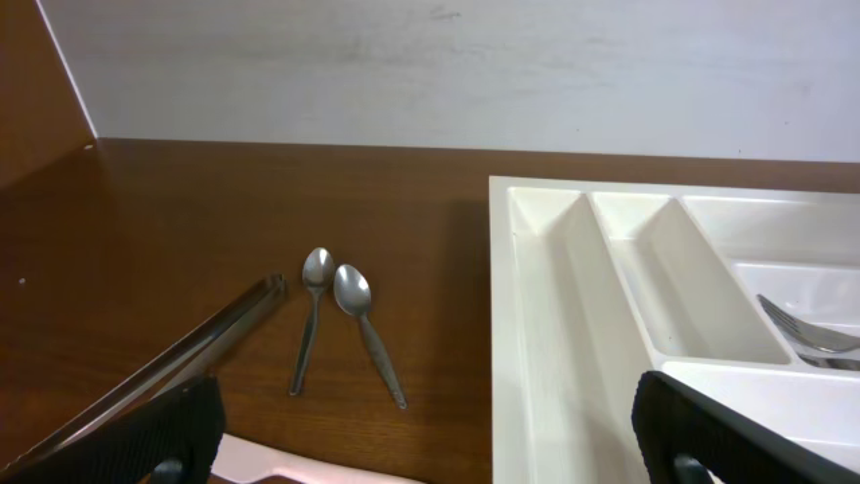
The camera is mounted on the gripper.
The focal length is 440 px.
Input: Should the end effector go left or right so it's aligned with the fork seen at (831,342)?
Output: It's right for the fork seen at (831,342).
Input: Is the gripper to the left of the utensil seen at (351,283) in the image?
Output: no
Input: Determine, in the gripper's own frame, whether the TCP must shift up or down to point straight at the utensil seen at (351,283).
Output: The gripper should go down.
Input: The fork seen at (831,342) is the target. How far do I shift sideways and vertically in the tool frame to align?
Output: Shift 11.7 in to the right and 5.3 in down.
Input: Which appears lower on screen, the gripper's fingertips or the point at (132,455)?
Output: The point at (132,455) is lower in the photo.
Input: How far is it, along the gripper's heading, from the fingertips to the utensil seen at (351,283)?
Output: Estimated 8.9 in.
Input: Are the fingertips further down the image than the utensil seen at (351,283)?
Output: Yes.
